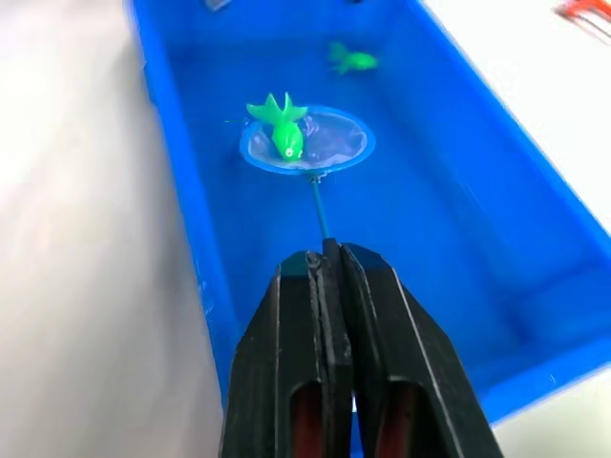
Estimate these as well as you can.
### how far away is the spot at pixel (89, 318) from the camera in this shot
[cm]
18.0 cm

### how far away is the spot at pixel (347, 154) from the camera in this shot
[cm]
20.5 cm

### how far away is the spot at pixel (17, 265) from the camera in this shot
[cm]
18.7 cm

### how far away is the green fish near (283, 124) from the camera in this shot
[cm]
20.5 cm

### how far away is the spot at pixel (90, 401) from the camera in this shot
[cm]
16.2 cm

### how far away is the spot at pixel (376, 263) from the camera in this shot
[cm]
7.6 cm

